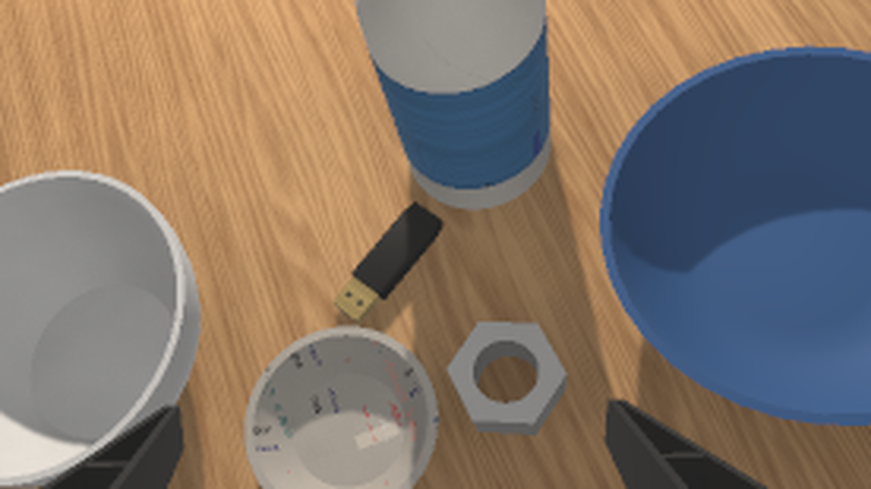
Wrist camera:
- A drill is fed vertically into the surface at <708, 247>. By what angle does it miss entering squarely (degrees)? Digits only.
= 0
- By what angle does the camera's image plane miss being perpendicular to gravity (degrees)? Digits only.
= 26
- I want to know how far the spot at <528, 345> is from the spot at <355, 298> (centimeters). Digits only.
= 6
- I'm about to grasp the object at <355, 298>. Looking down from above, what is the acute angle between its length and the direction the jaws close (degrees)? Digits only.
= 49
